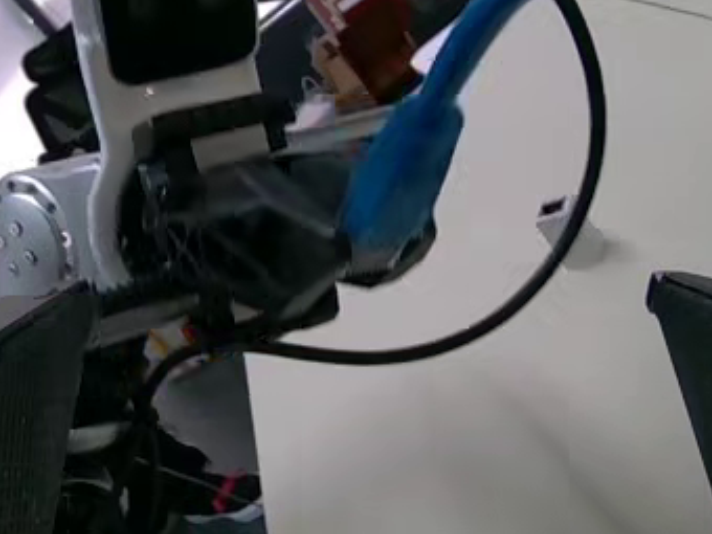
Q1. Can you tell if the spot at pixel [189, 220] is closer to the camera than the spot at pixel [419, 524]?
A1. Yes.

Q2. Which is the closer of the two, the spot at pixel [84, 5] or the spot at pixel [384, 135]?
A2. spot at pixel [384, 135]

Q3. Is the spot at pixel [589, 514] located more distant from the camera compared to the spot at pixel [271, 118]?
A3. Yes.

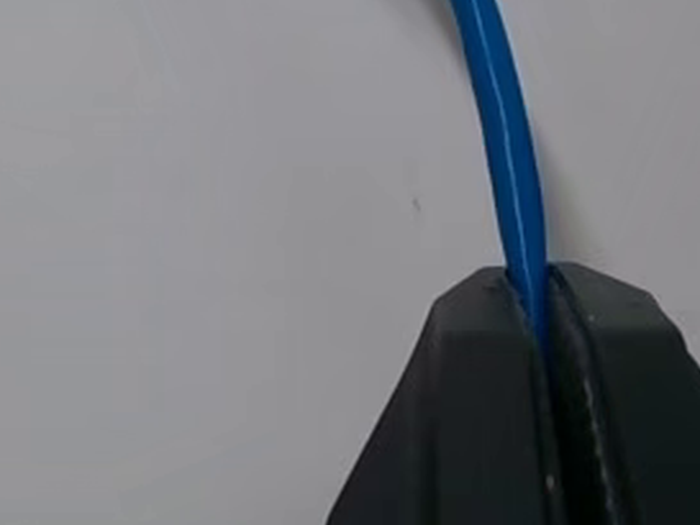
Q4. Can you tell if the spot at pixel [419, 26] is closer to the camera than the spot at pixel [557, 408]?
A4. No.

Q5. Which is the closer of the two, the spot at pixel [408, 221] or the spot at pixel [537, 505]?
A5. spot at pixel [537, 505]

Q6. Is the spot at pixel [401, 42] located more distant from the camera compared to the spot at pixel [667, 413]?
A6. Yes.

